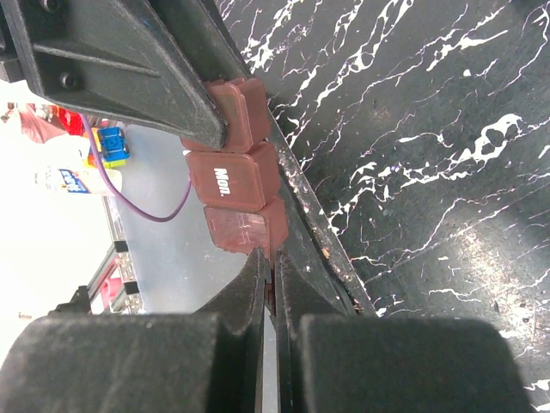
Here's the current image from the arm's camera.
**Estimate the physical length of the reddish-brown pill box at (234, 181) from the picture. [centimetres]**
I'd guess 4.2 cm.

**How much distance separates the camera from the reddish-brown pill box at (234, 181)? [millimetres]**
Approximately 152 mm.

